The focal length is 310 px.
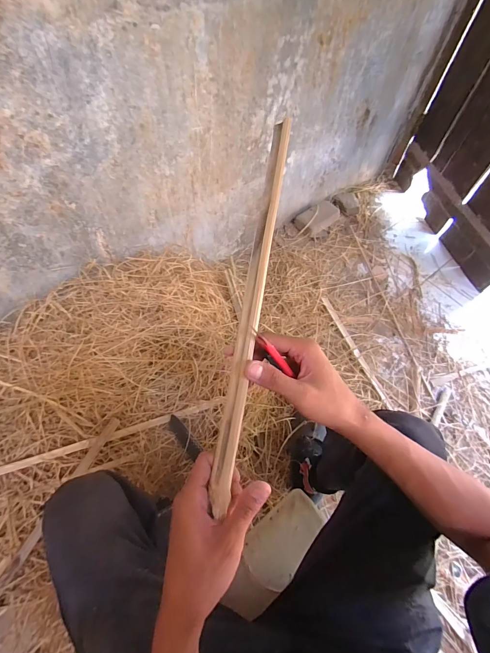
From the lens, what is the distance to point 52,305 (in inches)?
33.13

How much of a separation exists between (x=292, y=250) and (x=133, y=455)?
0.98m

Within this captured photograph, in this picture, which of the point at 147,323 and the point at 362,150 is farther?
the point at 362,150

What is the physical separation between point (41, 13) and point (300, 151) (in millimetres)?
832

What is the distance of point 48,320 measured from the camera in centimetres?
83.9

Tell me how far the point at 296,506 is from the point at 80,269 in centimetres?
81.8

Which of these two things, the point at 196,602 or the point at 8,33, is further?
the point at 8,33

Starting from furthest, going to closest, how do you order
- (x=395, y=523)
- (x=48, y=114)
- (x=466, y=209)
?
(x=466, y=209) → (x=48, y=114) → (x=395, y=523)

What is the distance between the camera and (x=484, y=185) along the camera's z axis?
1.17 meters

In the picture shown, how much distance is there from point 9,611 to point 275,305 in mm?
1023

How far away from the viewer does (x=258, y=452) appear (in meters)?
0.87

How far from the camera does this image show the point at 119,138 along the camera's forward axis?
0.70m

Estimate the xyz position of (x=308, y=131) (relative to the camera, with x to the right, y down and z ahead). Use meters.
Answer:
(0.223, -0.691, 1.072)

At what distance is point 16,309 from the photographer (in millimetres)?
822

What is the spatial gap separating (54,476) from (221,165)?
95.9 cm

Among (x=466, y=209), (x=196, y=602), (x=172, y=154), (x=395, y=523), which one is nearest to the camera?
(x=196, y=602)

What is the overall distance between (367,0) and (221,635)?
1445mm

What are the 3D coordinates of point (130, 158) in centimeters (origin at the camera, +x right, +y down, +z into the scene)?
(-27.9, -40.9, 74.3)

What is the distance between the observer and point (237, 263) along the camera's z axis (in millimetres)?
1212

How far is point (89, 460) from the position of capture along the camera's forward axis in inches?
30.94

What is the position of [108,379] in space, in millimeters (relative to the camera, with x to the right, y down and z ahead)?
(-378, 146, 855)

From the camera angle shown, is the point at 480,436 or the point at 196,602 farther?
the point at 480,436

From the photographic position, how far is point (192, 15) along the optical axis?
0.61 meters
